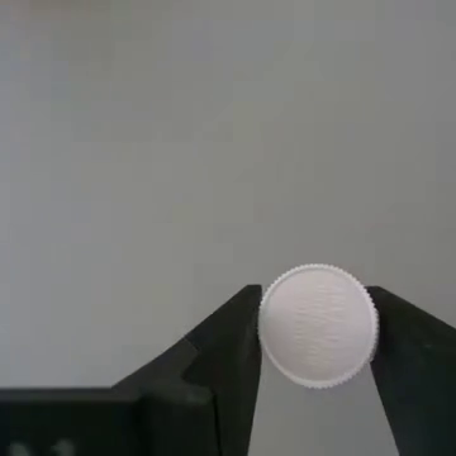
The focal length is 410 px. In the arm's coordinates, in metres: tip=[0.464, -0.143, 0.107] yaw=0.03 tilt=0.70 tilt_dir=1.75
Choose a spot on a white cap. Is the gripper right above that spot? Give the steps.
White cap: at (318, 324)
Going straight down, the gripper lands at: (315, 303)
Error right in the picture ≈ 0.002 m
Error up in the picture ≈ -0.009 m
Picture right, in the arm's axes = (cos(yaw), sin(yaw)) = (cos(0.03), sin(0.03)) = (1.000, 0.030)
Picture up, in the arm's axes = (-sin(yaw), cos(yaw)) = (-0.030, 1.000)
Move = error right × picture right + error up × picture up = 0.002 × (1.000, 0.030) + (-0.009) × (-0.030, 1.000) = (0.002, -0.009) m
Goal = tip + move = (0.464, -0.143) + (0.002, -0.009) = (0.466, -0.152) m
Distance to move = √(0.002² + (-0.009)²) = 0.009 m
Lined up (within 0.02 m)? 0.009 < 0.02, so yes
